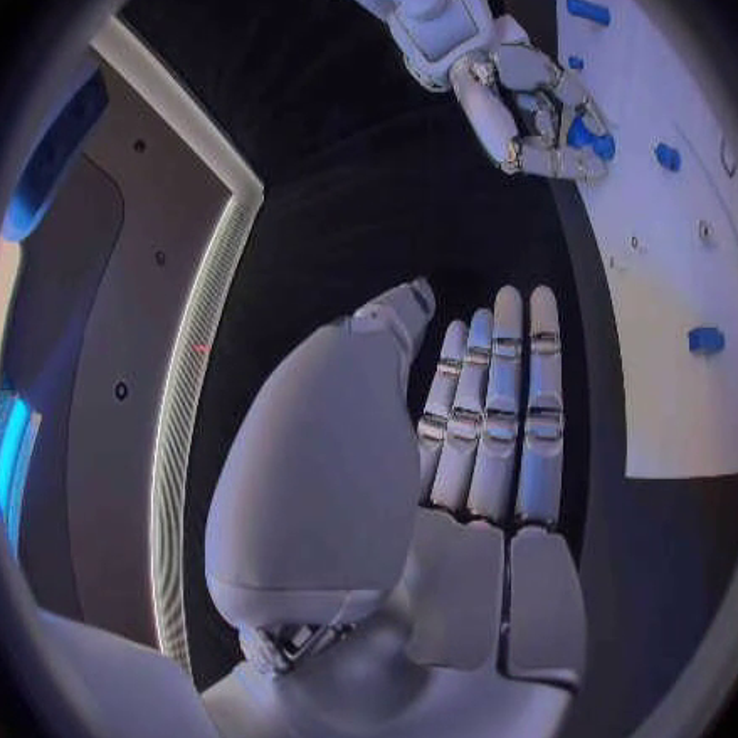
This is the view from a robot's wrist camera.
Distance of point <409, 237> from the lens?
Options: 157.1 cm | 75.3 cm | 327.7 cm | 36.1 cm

75.3 cm

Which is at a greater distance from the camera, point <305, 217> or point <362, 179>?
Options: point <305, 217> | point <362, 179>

point <305, 217>

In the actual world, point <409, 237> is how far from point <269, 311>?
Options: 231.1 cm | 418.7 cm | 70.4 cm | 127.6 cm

70.4 cm

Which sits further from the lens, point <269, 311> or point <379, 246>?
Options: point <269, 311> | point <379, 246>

point <269, 311>

